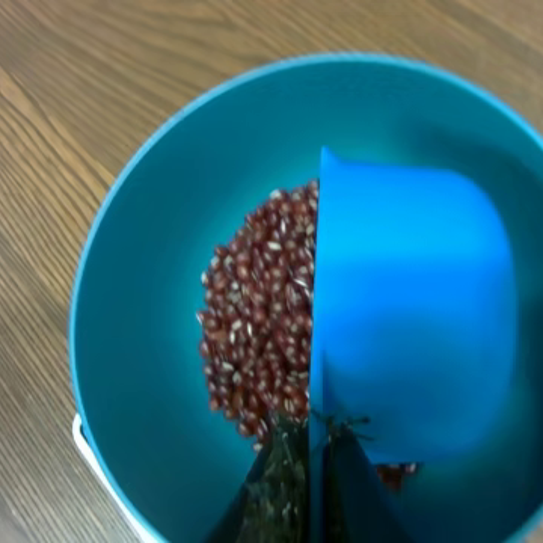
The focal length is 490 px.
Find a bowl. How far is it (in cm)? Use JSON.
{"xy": [377, 106], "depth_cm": 18.1}
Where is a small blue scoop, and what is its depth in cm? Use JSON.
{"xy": [414, 311], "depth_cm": 17.7}
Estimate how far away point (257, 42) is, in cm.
29.7
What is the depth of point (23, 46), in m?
0.331
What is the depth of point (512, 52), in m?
0.266
